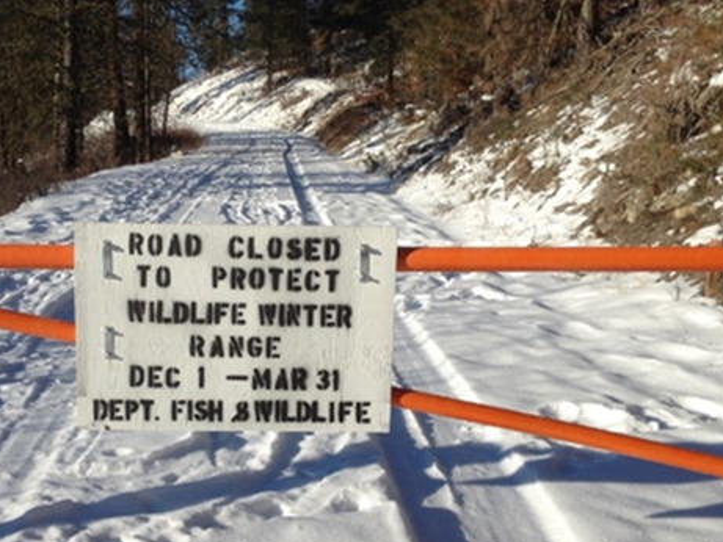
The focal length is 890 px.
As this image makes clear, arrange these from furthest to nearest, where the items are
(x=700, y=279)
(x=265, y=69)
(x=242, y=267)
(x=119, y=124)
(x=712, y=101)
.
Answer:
(x=265, y=69)
(x=119, y=124)
(x=712, y=101)
(x=700, y=279)
(x=242, y=267)

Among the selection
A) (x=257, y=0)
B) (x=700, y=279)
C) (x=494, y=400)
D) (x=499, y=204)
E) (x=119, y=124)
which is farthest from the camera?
(x=257, y=0)

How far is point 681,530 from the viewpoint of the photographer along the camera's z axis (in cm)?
368

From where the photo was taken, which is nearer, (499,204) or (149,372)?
(149,372)

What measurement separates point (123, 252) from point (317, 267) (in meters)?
0.65

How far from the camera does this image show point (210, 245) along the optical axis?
2932mm

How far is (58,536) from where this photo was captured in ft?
11.5

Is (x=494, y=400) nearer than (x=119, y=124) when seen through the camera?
Yes

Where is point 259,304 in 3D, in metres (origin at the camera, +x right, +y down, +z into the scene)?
(-0.34, 0.11, 2.97)

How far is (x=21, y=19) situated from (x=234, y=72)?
64.5 meters

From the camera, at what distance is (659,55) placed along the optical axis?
1315 centimetres

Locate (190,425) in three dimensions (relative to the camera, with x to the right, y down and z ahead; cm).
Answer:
(-59, 53, 301)

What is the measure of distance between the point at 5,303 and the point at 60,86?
1134 cm

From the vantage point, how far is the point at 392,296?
302 centimetres

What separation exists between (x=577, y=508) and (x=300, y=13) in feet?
160

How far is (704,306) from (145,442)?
13.9 ft

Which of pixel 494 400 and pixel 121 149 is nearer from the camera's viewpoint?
pixel 494 400

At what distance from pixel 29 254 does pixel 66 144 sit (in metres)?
20.3

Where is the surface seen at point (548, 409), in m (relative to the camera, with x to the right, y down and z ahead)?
(1.06, 0.79, 5.15)

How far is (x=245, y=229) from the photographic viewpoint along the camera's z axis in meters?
2.96

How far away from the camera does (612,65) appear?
48.3 feet

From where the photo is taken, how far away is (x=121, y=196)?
1622 cm

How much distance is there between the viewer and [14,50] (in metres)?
14.7
